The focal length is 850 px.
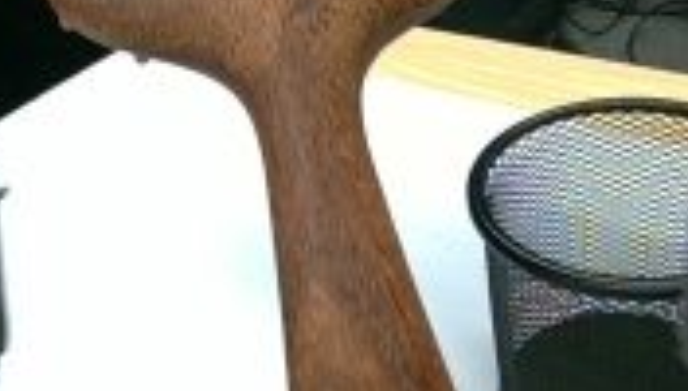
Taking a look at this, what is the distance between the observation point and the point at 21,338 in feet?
1.245

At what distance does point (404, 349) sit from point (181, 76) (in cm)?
47.4

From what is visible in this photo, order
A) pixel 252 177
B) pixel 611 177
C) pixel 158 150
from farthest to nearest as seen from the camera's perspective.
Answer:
pixel 158 150 > pixel 252 177 > pixel 611 177

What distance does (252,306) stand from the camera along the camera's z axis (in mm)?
374

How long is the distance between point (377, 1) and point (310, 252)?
0.041m

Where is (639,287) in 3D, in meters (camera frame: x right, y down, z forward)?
(0.071, 0.022, 0.214)

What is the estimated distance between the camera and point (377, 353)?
0.387ft

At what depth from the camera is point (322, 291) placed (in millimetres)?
119

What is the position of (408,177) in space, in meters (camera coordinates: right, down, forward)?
(0.031, -0.009, 0.434)

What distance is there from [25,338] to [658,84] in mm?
367

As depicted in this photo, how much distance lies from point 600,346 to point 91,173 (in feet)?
1.094

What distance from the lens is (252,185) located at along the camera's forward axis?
449 millimetres

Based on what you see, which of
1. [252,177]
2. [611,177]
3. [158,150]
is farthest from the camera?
[158,150]

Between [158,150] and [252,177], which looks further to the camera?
[158,150]

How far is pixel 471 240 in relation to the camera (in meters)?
0.389

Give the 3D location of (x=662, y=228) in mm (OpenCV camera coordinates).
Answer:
(105, 11, 293)

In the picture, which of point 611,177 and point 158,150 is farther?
point 158,150

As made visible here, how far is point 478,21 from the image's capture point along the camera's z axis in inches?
68.92

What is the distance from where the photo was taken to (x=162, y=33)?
0.129 metres

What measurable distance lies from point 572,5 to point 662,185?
1.764 metres

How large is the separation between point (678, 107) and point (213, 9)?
188mm

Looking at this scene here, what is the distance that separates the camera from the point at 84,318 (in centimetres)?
38.3
